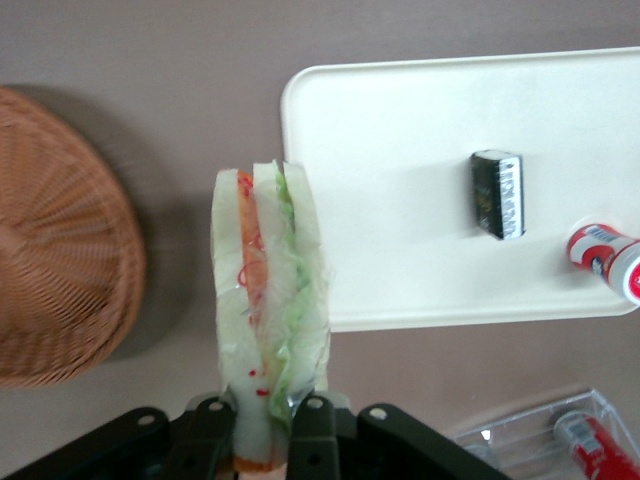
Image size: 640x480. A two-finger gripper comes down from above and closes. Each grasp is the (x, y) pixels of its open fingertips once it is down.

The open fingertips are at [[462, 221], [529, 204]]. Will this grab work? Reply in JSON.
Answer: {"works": true}

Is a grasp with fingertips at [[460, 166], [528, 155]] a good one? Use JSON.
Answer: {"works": true}

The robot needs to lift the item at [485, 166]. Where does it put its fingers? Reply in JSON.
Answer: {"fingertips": [[489, 238], [497, 143]]}

